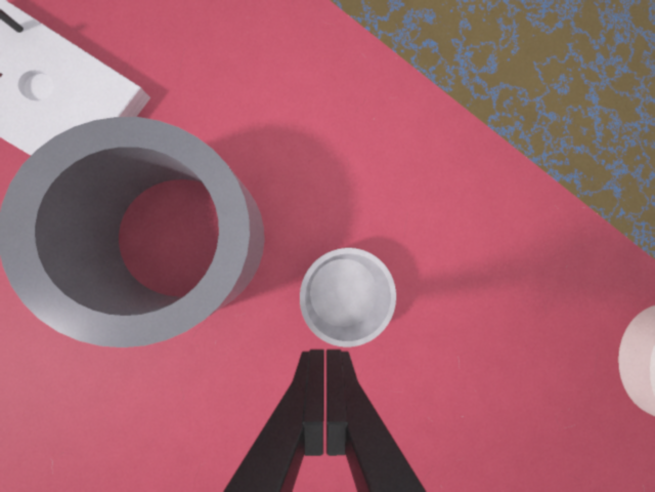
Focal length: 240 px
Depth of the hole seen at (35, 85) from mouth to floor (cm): 0.3 cm
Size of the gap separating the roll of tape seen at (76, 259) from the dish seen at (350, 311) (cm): 3.0 cm
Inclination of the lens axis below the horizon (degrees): 83 deg
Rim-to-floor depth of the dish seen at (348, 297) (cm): 1.7 cm
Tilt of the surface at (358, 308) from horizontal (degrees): 0 deg
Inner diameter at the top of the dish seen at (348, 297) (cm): 5.4 cm
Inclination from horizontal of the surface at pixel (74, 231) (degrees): 90 deg
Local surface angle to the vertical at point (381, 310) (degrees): 12 deg
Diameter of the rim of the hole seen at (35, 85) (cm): 1.8 cm
